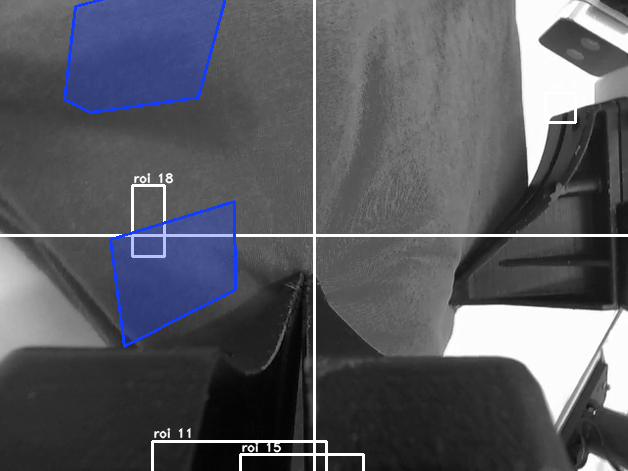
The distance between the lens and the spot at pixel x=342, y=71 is 14.1 centimeters.
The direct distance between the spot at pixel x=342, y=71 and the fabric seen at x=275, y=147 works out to 4.0 centimeters.
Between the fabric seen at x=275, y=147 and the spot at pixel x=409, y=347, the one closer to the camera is the fabric seen at x=275, y=147.
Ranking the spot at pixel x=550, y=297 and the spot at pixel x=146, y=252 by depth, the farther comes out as the spot at pixel x=550, y=297.
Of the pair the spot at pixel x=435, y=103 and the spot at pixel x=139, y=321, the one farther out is the spot at pixel x=435, y=103.
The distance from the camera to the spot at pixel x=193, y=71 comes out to 11.8 centimeters.
